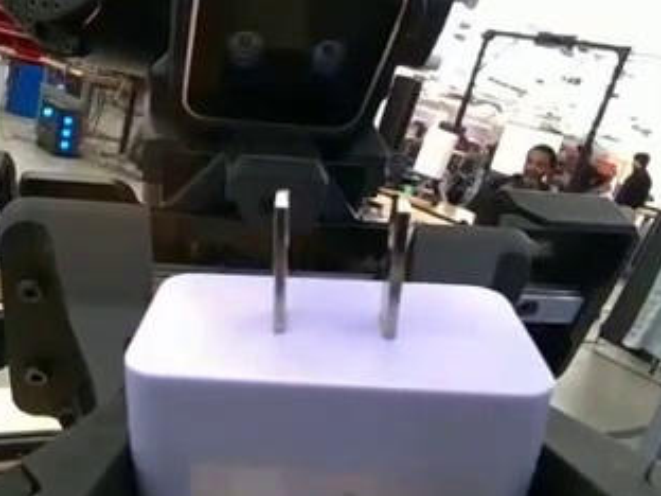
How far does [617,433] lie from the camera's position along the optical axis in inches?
144.61

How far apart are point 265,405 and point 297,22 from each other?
106 millimetres

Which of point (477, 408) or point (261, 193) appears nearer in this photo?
point (477, 408)

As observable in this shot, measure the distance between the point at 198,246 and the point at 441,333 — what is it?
81 millimetres

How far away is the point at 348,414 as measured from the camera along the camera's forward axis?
0.241 ft

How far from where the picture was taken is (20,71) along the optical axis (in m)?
5.507

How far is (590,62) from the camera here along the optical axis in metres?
4.115

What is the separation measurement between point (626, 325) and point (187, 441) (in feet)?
18.957

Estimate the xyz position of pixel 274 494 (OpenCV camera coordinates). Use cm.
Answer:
(-0.6, 2.8, 7.6)

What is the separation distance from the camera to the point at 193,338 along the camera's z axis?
7.8 cm

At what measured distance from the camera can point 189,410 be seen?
73 mm

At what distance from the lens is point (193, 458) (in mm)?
74

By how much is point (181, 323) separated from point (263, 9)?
0.304ft

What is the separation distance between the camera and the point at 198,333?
7.9cm

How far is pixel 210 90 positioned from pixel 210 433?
4.11 inches

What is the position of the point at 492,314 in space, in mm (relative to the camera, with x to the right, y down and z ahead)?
(20, 9, 89)

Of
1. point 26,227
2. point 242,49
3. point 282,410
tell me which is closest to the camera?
point 282,410

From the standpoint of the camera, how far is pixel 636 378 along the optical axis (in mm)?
4799

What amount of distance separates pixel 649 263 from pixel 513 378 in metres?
5.788

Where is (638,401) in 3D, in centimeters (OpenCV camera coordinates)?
(183.4, 92.9, 429.4)

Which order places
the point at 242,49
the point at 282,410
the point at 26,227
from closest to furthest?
the point at 282,410
the point at 26,227
the point at 242,49

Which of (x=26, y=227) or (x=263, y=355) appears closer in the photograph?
(x=263, y=355)

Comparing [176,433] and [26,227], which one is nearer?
[176,433]
